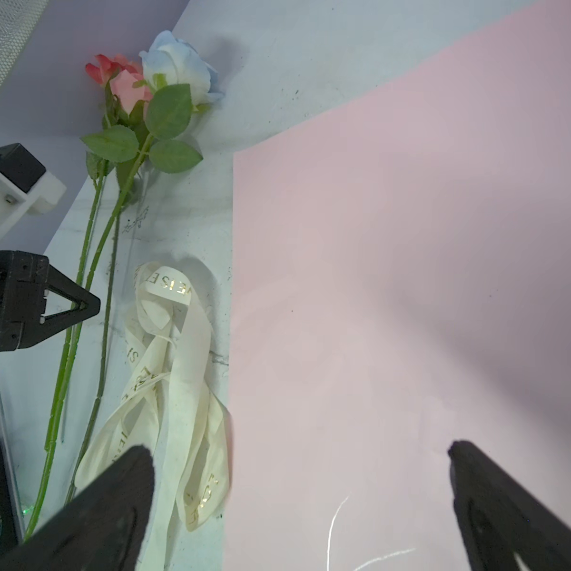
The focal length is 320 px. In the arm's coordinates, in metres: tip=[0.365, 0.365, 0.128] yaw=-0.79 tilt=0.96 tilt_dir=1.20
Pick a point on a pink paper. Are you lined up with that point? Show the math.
Pink paper: at (497, 262)
Spot straight below the gripper: (386, 436)
Gap right in the picture: about 0.071 m
Gap up in the picture: about 0.083 m
Picture right, in the arm's axes = (cos(yaw), sin(yaw)) = (cos(-0.79), sin(-0.79)) = (0.704, -0.710)
Picture up, in the arm's axes = (-sin(yaw), cos(yaw)) = (0.710, 0.704)
Move = gap right * picture right + gap up * picture up = 0.071 * (0.704, -0.710) + 0.083 * (0.710, 0.704) = (0.109, 0.008) m
Target = tip + move = (0.365, 0.365) + (0.109, 0.008) = (0.474, 0.373) m
Distance to move = sqrt(0.109^2 + 0.008^2) = 0.109 m
Lined up (within 0.02 m)? 0.109 >= 0.02, so no
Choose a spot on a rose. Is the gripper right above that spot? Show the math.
Rose: at (173, 62)
Spot straight below the gripper: (386, 436)
Gap right in the picture: about -0.164 m
Gap up in the picture: about 0.323 m
Picture right, in the arm's axes = (cos(yaw), sin(yaw)) = (cos(-0.79), sin(-0.79)) = (0.704, -0.710)
Picture up, in the arm's axes = (-sin(yaw), cos(yaw)) = (0.710, 0.704)
Move = gap right * picture right + gap up * picture up = -0.164 * (0.704, -0.710) + 0.323 * (0.710, 0.704) = (0.114, 0.344) m
Target = tip + move = (0.365, 0.365) + (0.114, 0.344) = (0.479, 0.709) m
Distance to move = sqrt(0.114^2 + 0.344^2) = 0.362 m
Lined up (within 0.02 m)? 0.362 >= 0.02, so no
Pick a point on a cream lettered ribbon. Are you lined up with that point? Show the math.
Cream lettered ribbon: at (192, 477)
Spot straight below the gripper: (386, 436)
Gap right in the picture: about -0.139 m
Gap up in the picture: about -0.027 m
Picture right, in the arm's axes = (cos(yaw), sin(yaw)) = (cos(-0.79), sin(-0.79)) = (0.704, -0.710)
Picture up, in the arm's axes = (-sin(yaw), cos(yaw)) = (0.710, 0.704)
Move = gap right * picture right + gap up * picture up = -0.139 * (0.704, -0.710) + (-0.027) * (0.710, 0.704) = (-0.117, 0.080) m
Target = tip + move = (0.365, 0.365) + (-0.117, 0.080) = (0.248, 0.445) m
Distance to move = sqrt((-0.117)^2 + 0.080^2) = 0.142 m
Lined up (within 0.02 m)? 0.142 >= 0.02, so no
